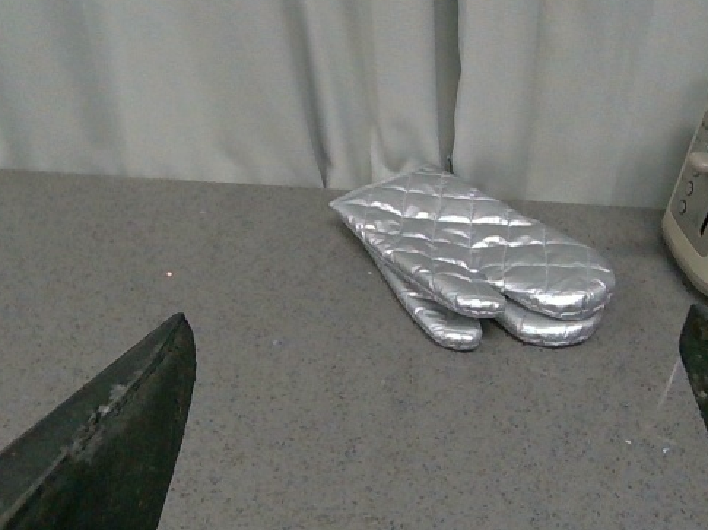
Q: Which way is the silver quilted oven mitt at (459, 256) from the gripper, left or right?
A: Right
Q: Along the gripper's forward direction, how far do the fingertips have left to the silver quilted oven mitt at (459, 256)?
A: Roughly 15 in
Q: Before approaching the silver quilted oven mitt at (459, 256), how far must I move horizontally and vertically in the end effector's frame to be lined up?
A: 3 in to the right, then 9 in down
